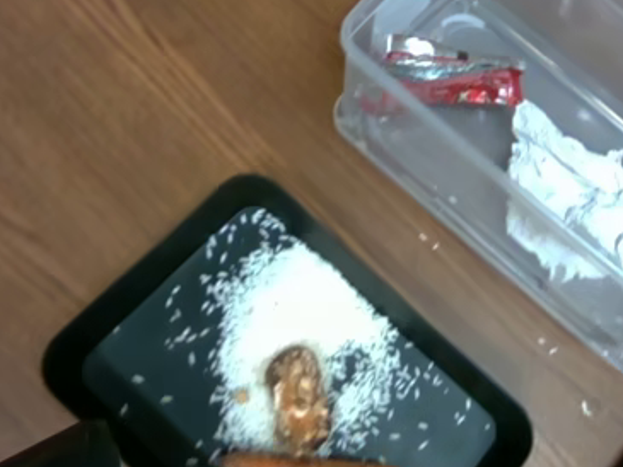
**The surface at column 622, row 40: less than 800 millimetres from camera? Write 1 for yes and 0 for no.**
1

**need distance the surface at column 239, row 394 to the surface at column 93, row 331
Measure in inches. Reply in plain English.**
The distance of the surface at column 239, row 394 from the surface at column 93, row 331 is about 4.0 inches.

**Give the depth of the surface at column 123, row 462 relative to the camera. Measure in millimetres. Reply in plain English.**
In this image, the depth of the surface at column 123, row 462 is roughly 359 millimetres.

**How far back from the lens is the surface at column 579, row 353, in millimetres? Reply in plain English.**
The camera sees the surface at column 579, row 353 at a depth of 399 millimetres.

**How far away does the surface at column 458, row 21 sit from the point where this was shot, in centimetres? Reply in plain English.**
The surface at column 458, row 21 sits 46.5 centimetres from the camera.

